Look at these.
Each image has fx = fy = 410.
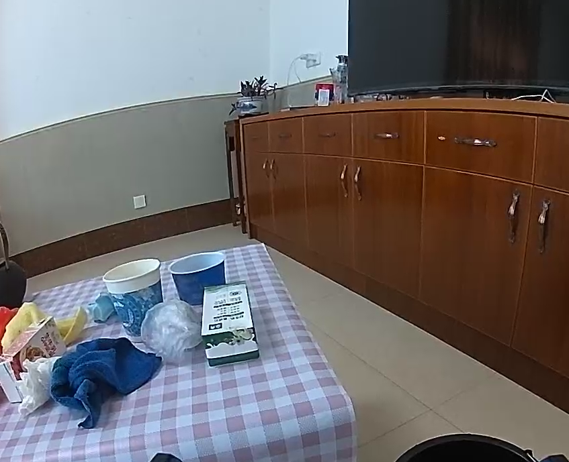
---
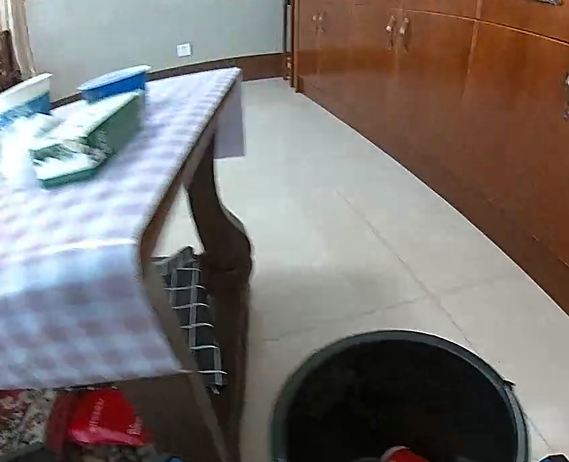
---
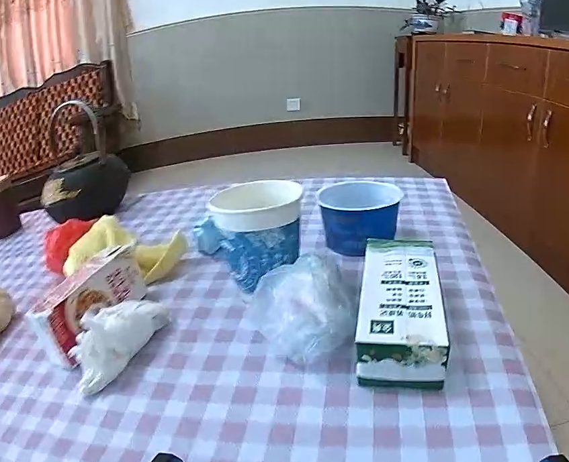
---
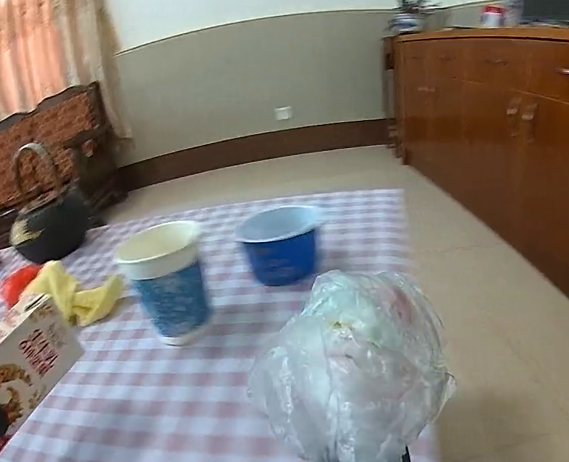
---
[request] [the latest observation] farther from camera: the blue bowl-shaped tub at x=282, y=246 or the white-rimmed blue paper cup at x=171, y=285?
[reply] the blue bowl-shaped tub
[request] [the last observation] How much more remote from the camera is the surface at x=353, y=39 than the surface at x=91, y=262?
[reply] 1949 mm
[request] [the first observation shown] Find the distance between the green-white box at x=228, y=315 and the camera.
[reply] 425 mm
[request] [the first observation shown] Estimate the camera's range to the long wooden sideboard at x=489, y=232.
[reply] 1003 mm
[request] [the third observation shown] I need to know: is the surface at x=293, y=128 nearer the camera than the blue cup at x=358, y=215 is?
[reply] no
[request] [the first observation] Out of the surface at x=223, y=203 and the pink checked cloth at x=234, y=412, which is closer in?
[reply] the pink checked cloth at x=234, y=412
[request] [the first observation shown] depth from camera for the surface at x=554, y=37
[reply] 960 mm
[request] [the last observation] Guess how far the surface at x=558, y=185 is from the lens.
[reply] 970 mm
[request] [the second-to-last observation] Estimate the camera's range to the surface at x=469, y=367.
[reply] 235 mm
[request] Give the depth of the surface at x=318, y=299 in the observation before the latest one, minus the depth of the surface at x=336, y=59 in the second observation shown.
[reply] -1517 mm
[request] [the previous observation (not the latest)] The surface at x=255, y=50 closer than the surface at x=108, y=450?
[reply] no
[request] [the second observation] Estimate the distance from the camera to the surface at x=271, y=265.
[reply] 944 mm
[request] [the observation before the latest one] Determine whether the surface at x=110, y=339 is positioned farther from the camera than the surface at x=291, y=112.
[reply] no
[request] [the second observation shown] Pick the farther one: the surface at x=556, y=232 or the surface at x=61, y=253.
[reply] the surface at x=556, y=232
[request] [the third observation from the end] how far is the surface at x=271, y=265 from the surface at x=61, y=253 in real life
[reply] 744 mm
